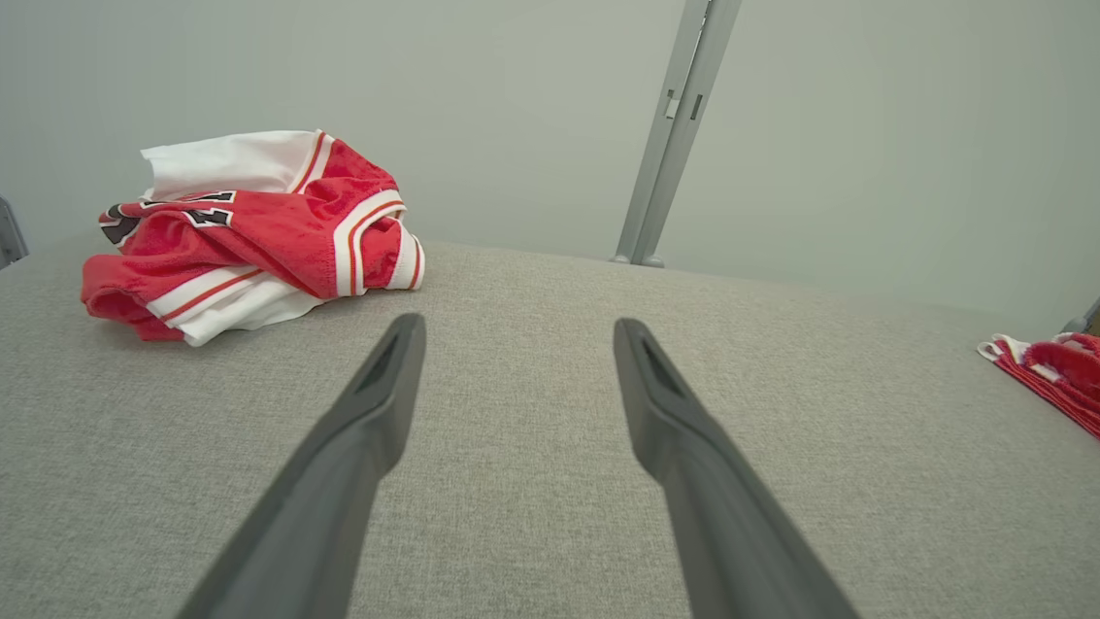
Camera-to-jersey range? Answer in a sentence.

Relative to the camera, the jersey sits at a depth of 26.2 cm.

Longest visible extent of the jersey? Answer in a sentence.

The span of the jersey along its longest direction is 19.6 cm.

